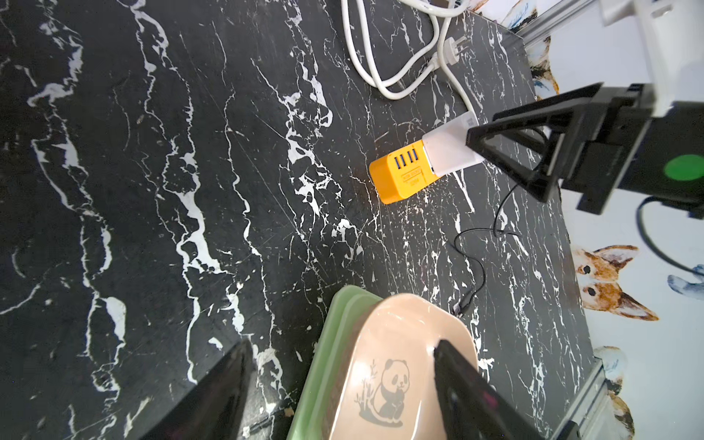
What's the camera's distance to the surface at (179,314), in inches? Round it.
roughly 7 inches

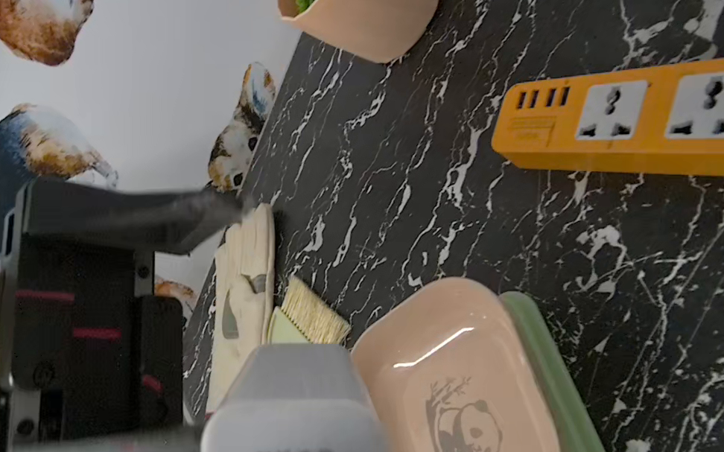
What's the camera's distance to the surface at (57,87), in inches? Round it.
roughly 26 inches

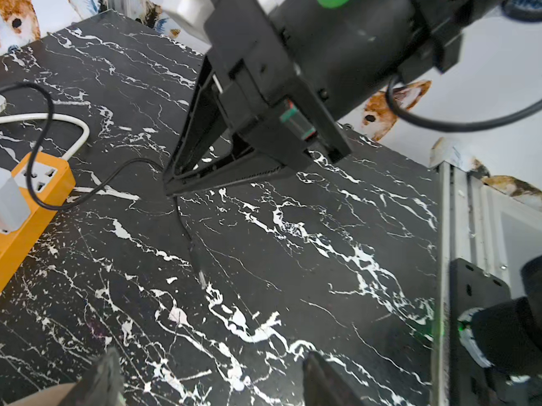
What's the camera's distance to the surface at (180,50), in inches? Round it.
roughly 20 inches

